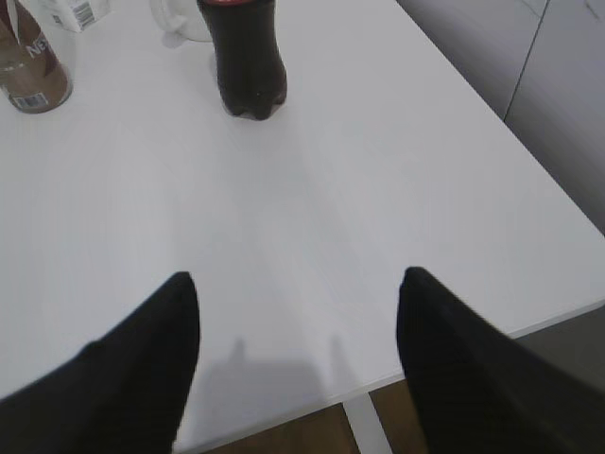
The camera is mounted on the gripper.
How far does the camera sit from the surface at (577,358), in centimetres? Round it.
About 36 cm.
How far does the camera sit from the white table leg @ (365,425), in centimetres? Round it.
About 28 cm.
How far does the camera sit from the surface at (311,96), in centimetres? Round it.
About 44 cm.
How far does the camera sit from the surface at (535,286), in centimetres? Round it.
About 32 cm.
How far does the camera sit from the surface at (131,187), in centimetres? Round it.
About 38 cm.
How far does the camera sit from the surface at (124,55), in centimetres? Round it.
About 49 cm.
